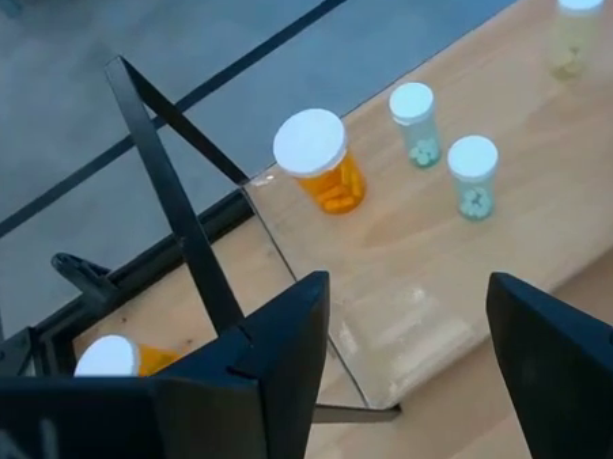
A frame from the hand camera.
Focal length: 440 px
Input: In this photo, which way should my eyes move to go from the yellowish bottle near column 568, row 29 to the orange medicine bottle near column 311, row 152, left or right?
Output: left
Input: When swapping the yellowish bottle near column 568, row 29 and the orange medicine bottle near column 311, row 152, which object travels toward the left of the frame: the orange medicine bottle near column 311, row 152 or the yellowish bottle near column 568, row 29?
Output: the yellowish bottle
